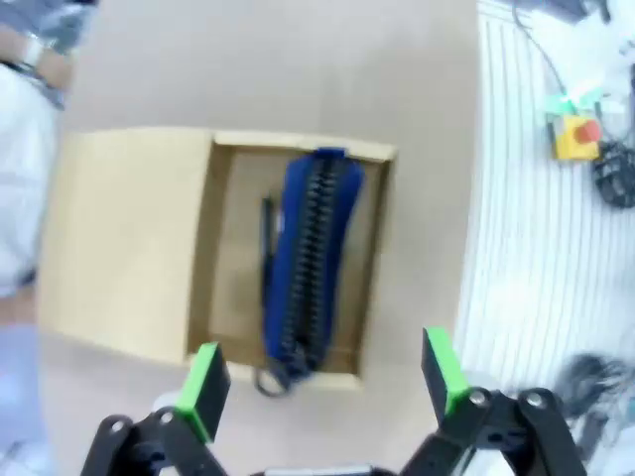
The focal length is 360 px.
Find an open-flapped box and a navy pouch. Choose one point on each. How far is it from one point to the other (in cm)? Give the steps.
Open-flapped box: at (128, 247), depth: about 33.7 cm
Navy pouch: at (312, 258), depth: about 31.1 cm
Gap in the image plane: about 19.1 cm
Depth gap = 33.7 - 31.1 = 2.6 cm
Distance = sqrt(gap in the image plane^2 + depth gap^2) = sqrt(19.1^2 + 2.6^2) = 19.3 cm
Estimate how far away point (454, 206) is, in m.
0.423
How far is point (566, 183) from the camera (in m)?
0.557
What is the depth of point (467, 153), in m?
0.421
